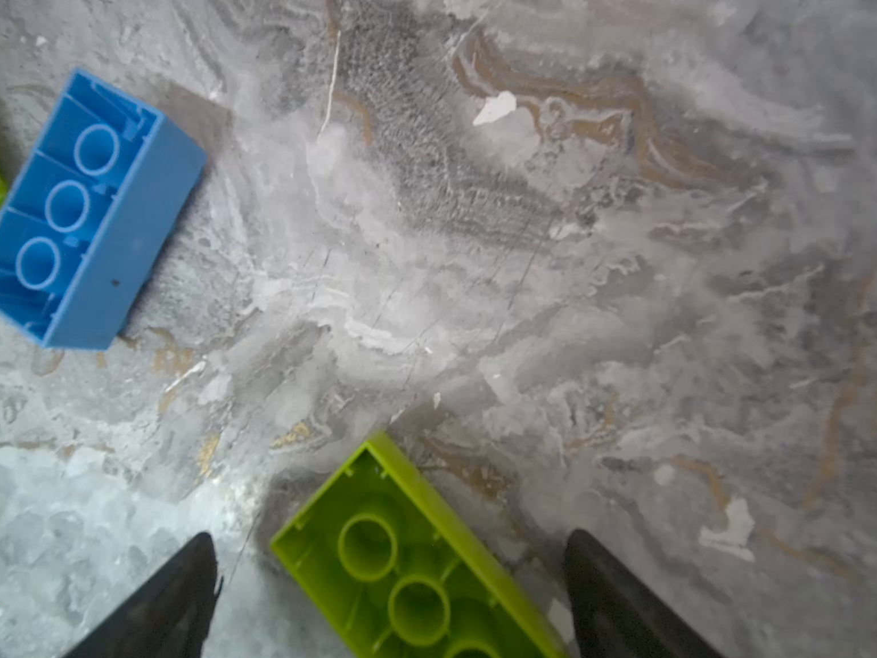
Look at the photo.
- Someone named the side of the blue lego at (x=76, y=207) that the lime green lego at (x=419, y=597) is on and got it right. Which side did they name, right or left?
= right
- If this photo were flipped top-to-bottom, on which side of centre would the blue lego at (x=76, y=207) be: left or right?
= left
